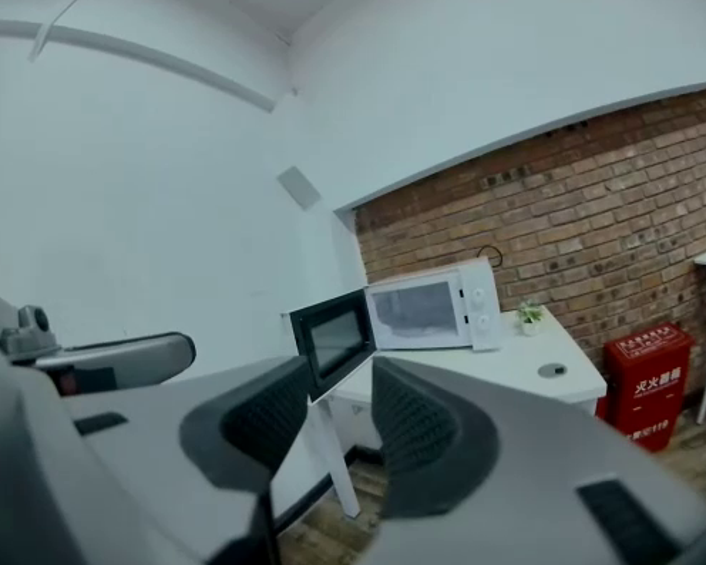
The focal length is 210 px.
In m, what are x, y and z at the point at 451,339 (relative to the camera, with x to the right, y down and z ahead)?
(0.308, 0.182, 0.646)

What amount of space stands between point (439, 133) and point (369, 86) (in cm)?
46.6

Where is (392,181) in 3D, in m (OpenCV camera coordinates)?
(0.175, -0.433, 0.859)

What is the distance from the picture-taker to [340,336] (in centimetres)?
66.0

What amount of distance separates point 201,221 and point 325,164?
0.685m

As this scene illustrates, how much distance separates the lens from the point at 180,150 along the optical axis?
59.2 cm

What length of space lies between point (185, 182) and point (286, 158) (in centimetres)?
54.5

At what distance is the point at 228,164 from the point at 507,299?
1.354m

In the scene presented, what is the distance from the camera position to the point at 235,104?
2.633ft

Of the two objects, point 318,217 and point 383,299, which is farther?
point 318,217

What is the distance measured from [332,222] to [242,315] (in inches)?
24.20

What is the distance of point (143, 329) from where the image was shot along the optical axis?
47.8 centimetres

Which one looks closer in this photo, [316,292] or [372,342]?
[372,342]

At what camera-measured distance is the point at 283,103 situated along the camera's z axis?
3.220 ft

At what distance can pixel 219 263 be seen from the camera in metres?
0.711

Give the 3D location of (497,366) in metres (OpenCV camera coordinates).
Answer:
(0.366, 0.220, 0.487)

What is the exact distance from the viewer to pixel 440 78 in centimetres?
63.7

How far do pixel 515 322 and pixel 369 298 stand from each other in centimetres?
55.3

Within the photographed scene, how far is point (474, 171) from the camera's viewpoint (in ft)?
2.658

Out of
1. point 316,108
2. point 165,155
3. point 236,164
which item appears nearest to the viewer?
point 165,155

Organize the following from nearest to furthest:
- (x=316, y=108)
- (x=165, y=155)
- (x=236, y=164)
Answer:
(x=165, y=155) → (x=236, y=164) → (x=316, y=108)

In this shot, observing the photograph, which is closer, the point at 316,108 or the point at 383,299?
the point at 383,299

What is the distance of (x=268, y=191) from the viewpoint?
93.1 cm
